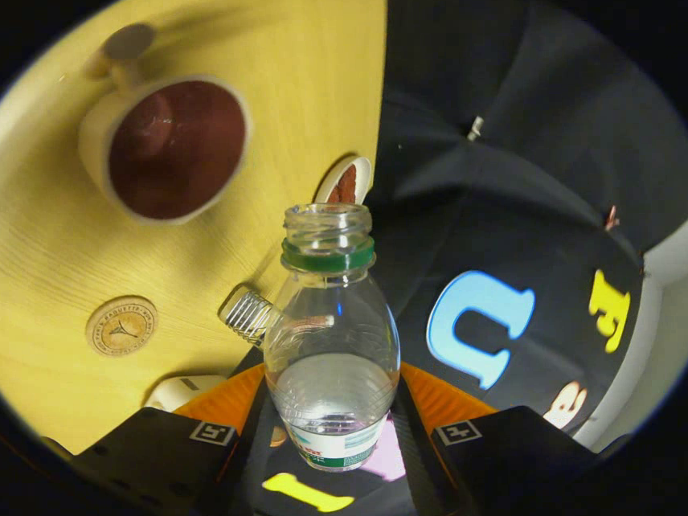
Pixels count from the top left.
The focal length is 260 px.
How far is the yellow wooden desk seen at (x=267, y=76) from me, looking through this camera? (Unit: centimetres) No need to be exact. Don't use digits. Twenty-one centimetres
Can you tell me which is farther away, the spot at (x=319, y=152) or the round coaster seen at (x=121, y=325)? The spot at (x=319, y=152)
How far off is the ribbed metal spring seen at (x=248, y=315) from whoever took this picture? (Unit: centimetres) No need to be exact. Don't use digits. Thirty-six centimetres
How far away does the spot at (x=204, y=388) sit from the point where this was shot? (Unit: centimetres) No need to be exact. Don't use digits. Thirty-two centimetres
